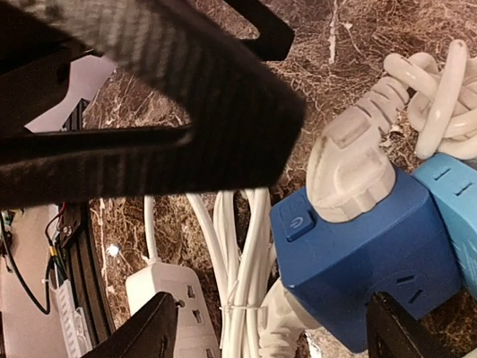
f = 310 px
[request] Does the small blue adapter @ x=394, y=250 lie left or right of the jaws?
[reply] Right
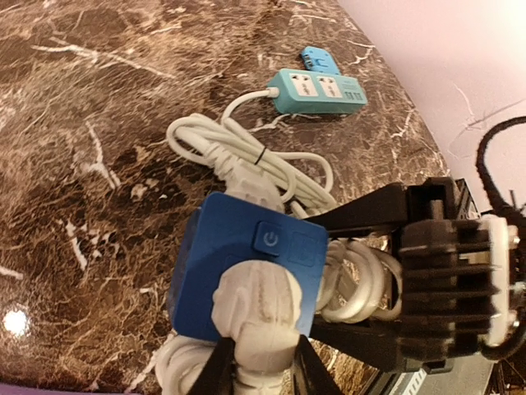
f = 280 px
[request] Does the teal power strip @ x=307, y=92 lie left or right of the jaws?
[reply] Right
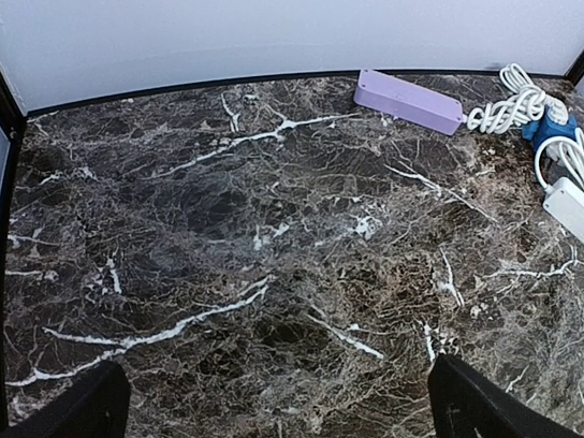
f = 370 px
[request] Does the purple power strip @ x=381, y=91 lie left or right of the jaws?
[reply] Right
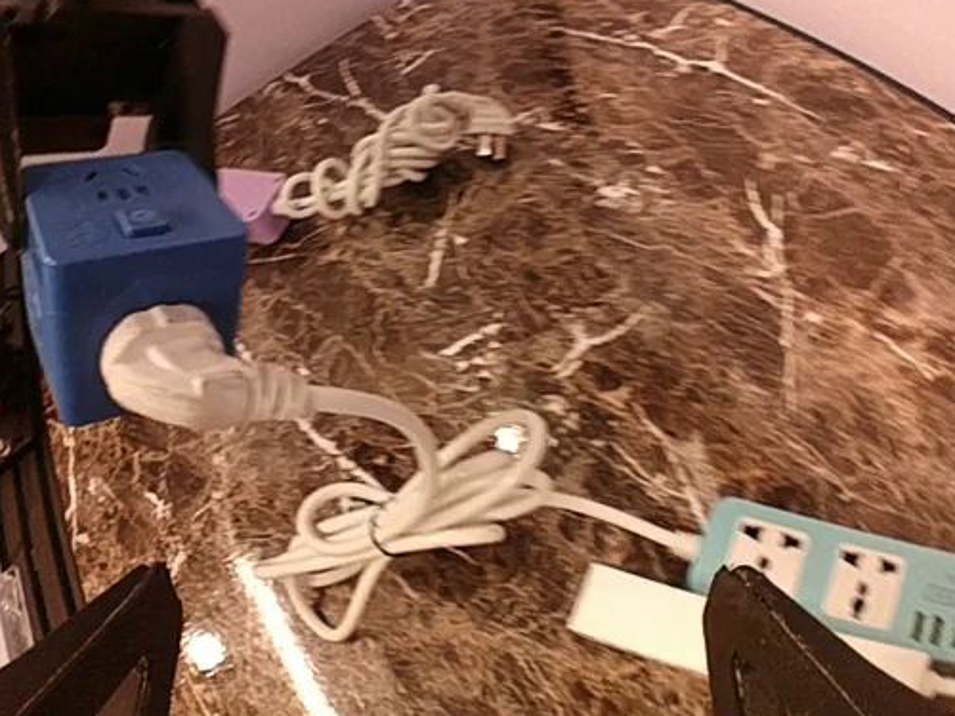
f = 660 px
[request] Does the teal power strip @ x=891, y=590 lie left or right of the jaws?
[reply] Right
